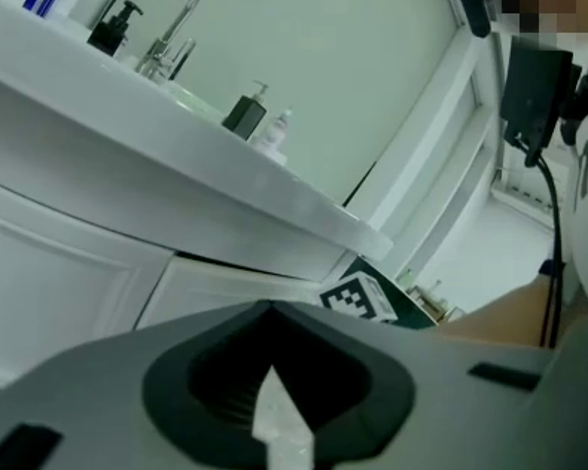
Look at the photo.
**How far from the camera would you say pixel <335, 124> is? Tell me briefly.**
Roughly 105.8cm from the viewpoint.

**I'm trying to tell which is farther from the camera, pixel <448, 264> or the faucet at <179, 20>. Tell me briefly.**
The farther one is pixel <448, 264>.

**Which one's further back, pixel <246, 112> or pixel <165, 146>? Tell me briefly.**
Pixel <246, 112>, by depth.

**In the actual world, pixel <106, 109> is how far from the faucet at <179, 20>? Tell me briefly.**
They're about 46.4cm apart.

